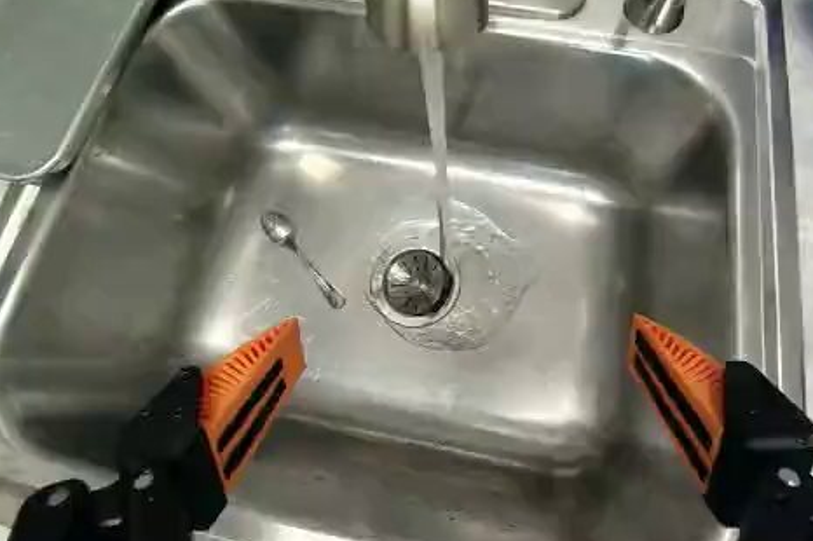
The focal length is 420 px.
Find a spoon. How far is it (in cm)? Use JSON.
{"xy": [278, 224], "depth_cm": 53.7}
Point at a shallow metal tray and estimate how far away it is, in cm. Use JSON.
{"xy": [6, 61], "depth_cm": 37.3}
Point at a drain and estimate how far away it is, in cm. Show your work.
Location: (417, 288)
Opposite edges: (382, 283), (452, 283)
Apparent span = 452 − 382 = 70 px
Physical span ≈ 8.9 cm
Distance = focal length × physical span / apparent span = 420 × 8.9 / 70 = 53.4 cm
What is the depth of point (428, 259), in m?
0.54
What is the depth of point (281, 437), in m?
0.42
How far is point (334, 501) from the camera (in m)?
0.32
